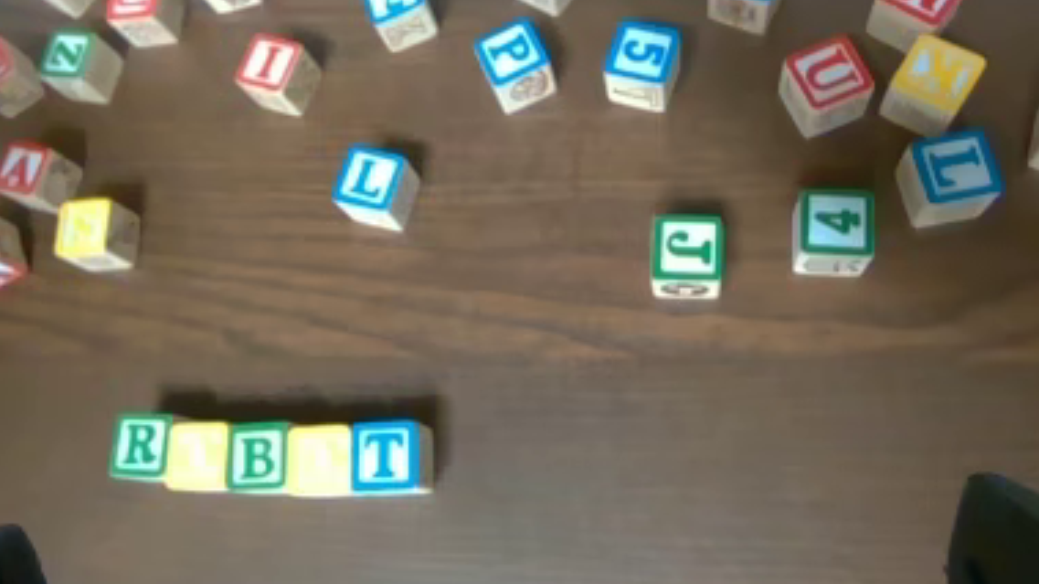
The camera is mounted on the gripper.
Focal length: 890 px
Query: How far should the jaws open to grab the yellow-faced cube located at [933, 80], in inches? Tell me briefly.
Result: About 1.2 in.
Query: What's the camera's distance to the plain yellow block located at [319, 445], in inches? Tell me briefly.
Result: Roughly 15.8 in.
